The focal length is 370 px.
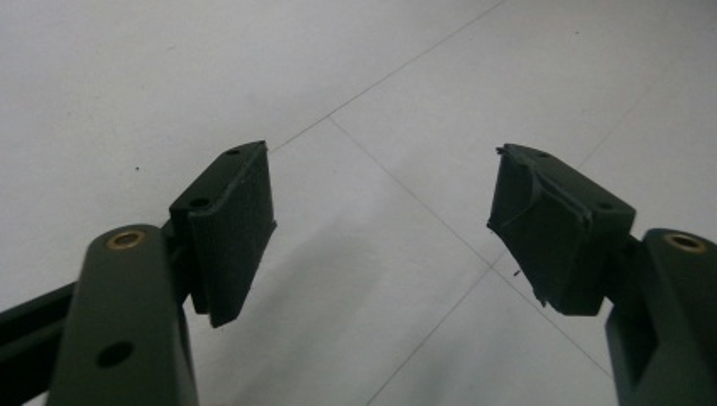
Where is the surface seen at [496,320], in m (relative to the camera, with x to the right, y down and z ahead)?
(0.048, 0.041, 0.128)

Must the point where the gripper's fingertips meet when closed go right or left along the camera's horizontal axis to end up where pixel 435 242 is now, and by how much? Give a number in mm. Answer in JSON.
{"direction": "right", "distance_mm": 24}

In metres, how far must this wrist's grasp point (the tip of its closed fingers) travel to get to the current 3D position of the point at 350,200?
0.038

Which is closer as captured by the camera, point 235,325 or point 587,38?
point 235,325

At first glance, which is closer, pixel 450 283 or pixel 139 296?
pixel 139 296

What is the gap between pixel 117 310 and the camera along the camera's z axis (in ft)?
0.192

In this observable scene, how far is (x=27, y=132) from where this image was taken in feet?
0.478

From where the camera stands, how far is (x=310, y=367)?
0.380 feet

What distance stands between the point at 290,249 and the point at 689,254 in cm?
10.9

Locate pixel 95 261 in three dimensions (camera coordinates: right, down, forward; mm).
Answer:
(-50, 11, 69)

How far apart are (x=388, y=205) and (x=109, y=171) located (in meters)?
0.109

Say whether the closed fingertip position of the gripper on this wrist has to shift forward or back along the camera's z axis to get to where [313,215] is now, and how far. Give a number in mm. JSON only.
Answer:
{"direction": "forward", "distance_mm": 33}

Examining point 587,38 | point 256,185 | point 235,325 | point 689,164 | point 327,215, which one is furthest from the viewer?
point 587,38

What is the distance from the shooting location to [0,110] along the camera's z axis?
149mm

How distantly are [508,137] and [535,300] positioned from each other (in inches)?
2.87

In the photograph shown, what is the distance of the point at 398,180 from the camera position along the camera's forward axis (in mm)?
151

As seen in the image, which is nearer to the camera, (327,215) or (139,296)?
(139,296)

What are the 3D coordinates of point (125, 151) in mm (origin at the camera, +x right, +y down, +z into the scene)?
(-93, -21, 146)

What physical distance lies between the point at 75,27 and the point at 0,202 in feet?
0.309

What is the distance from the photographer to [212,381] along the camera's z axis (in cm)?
11.2

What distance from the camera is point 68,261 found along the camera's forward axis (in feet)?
0.408

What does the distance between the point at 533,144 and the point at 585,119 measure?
0.035 meters

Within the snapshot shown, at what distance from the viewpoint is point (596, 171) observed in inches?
6.35

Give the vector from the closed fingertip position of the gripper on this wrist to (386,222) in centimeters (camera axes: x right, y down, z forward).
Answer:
(0.6, 1.2, 3.4)

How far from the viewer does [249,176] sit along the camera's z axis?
0.303 ft

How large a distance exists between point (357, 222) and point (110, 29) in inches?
6.08

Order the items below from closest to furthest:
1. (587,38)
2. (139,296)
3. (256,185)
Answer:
(139,296) < (256,185) < (587,38)
